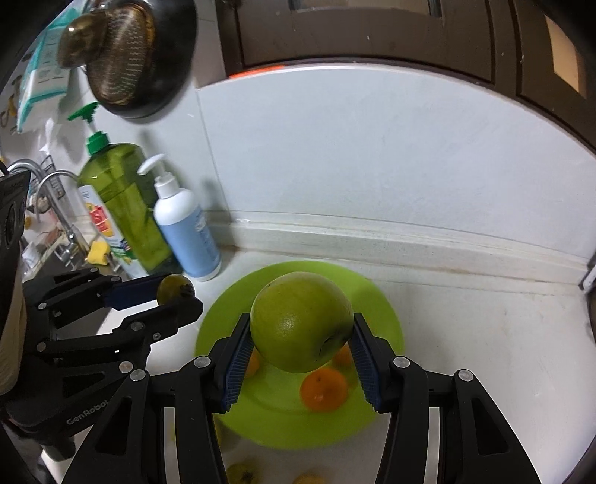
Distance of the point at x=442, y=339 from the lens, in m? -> 0.217
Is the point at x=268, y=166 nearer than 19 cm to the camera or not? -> no
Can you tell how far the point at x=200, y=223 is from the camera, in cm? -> 26.7
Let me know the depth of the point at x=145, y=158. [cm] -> 23.6
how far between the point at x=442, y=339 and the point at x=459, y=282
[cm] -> 9.9
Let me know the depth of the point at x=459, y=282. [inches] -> 10.6
